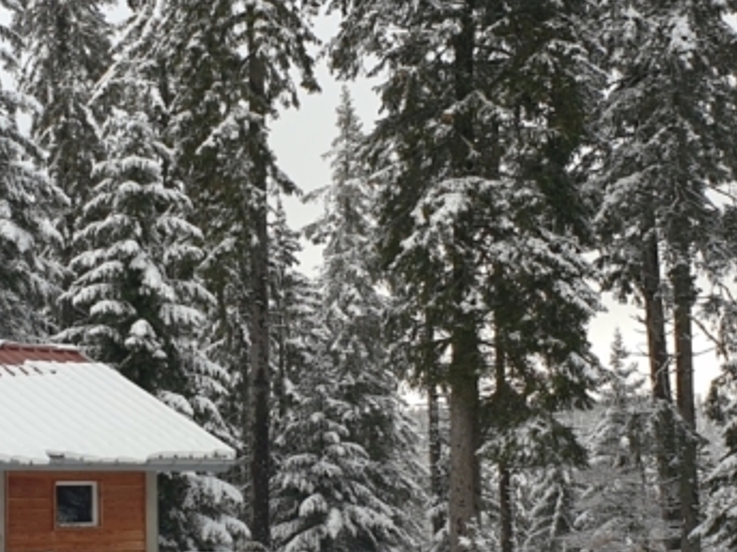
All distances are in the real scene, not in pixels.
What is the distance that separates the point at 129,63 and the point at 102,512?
1057 centimetres

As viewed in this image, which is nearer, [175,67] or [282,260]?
[175,67]

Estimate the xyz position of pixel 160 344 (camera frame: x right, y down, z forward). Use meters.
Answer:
(-4.88, 1.60, 30.51)

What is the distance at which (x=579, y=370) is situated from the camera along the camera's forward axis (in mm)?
23737

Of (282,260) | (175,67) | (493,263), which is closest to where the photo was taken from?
(493,263)

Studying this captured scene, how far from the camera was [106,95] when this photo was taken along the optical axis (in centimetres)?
3383

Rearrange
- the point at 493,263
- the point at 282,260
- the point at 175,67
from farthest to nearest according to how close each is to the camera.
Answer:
1. the point at 282,260
2. the point at 175,67
3. the point at 493,263

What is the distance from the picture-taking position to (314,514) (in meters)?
38.2

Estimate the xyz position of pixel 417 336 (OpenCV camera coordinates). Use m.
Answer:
(0.82, 1.04, 23.63)

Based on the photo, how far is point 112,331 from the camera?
99.2 feet

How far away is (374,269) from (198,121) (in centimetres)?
594

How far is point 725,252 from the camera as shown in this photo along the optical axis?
86.4 feet

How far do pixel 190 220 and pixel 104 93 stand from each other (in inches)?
185

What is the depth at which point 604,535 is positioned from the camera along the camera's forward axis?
1213 inches

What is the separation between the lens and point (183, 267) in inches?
1240

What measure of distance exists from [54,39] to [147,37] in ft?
27.9

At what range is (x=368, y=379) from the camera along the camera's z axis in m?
41.4

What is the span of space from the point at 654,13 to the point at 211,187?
9405mm

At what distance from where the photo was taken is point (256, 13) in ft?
89.5

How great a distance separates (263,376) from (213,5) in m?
7.87

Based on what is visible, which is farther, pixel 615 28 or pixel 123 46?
pixel 123 46

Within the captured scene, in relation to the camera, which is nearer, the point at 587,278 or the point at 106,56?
the point at 587,278

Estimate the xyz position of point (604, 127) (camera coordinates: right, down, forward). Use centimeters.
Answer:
(465, -299, 2702)
